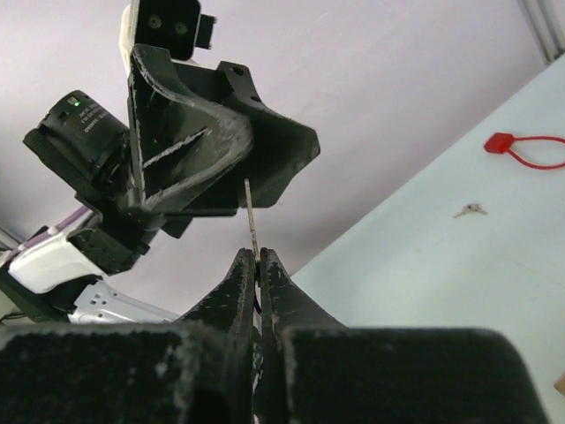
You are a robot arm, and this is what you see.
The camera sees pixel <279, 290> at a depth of 9.9 centimetres.
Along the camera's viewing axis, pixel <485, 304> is 46.1 centimetres out.
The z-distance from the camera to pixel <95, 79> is 61.8 centimetres.
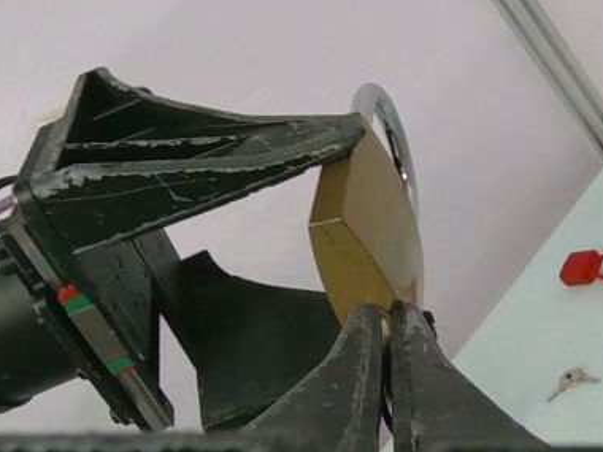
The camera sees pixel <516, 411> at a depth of 55.9 centimetres.
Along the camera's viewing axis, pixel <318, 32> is 72.8 centimetres out.
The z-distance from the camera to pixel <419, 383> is 9.6 centimetres.
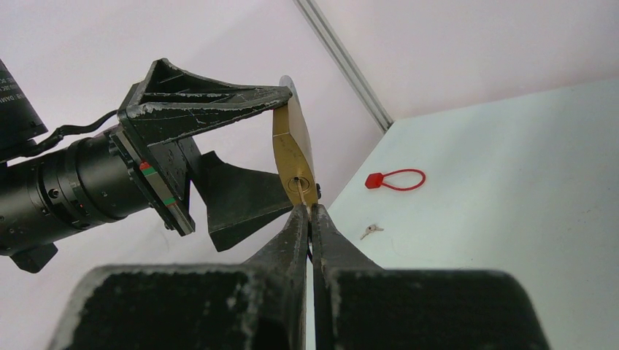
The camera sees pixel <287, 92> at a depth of 17.2 centimetres.
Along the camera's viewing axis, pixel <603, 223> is 34.5 centimetres out.
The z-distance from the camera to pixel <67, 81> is 53.2 centimetres.
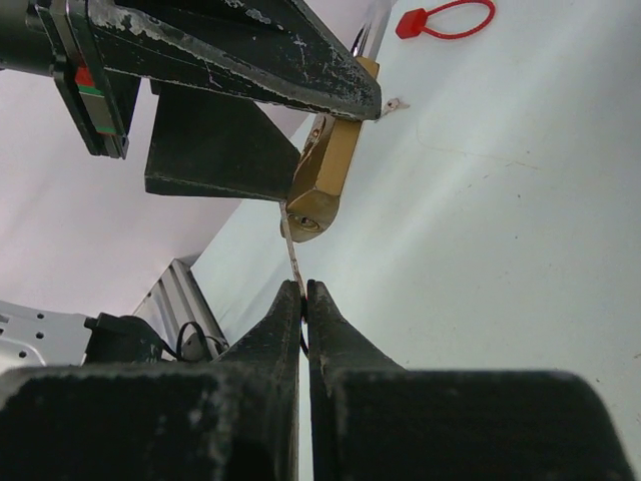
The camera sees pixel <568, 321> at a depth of 26.8 centimetres.
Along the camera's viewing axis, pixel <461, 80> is 45.5 centimetres out.
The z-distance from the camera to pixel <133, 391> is 3.4 centimetres.
